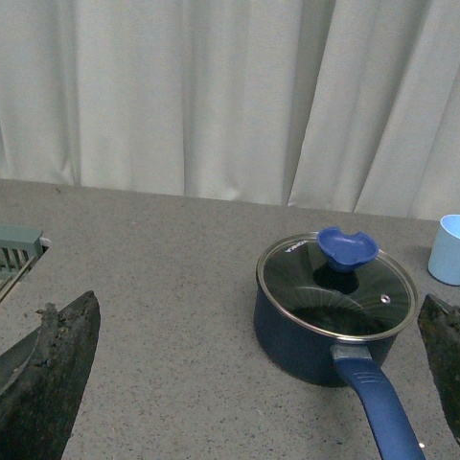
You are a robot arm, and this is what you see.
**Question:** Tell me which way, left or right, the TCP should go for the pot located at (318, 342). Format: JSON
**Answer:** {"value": "right"}

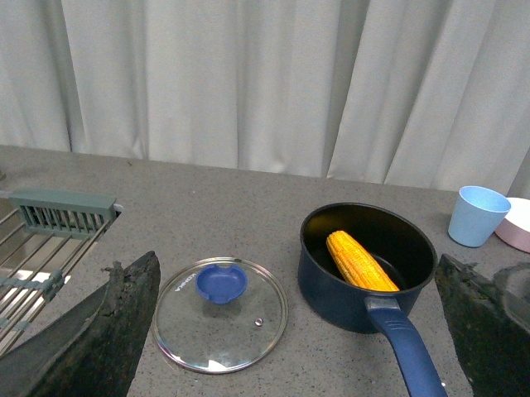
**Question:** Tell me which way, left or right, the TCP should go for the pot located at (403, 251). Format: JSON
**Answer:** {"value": "right"}

